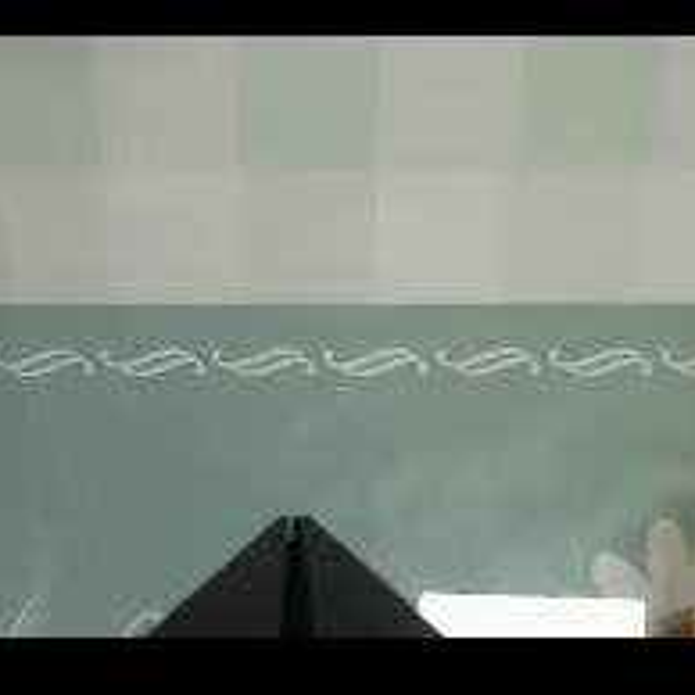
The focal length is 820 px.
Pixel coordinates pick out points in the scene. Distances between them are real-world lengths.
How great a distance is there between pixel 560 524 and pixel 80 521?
17.3 cm

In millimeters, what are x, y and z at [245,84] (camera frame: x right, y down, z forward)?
(-30, -78, 246)

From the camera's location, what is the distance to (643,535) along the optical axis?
0.304 meters

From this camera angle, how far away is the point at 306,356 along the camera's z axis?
0.273 m

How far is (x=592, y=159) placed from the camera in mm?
263

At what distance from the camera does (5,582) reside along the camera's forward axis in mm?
291

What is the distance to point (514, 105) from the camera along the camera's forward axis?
25.5cm

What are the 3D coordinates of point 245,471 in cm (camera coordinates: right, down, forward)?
(-3.6, 4.3, 28.4)

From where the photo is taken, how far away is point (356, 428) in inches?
11.13

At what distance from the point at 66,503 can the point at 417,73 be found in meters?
0.185

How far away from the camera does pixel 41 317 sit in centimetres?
26.3

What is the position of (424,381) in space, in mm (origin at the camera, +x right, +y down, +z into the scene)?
(26, 12, 279)

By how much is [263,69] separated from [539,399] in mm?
140

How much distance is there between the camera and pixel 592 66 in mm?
255

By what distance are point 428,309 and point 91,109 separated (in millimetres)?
122

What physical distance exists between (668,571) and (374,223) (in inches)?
6.70

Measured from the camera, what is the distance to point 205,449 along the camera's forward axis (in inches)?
11.06

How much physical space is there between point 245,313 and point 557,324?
0.337ft
